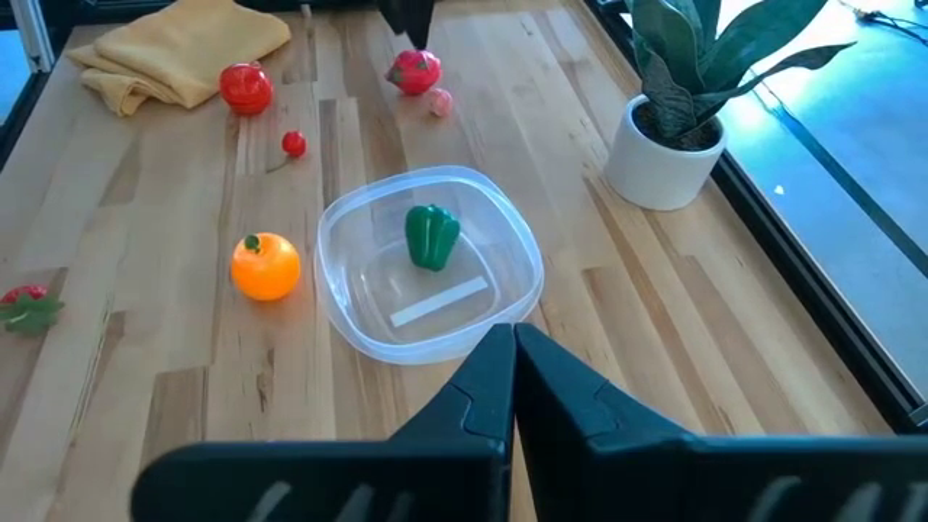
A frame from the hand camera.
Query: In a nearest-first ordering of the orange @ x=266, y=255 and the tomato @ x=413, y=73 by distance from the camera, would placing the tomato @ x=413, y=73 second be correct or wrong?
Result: correct
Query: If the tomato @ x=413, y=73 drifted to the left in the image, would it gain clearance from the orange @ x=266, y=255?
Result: no
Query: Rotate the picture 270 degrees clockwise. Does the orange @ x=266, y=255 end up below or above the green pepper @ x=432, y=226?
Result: below
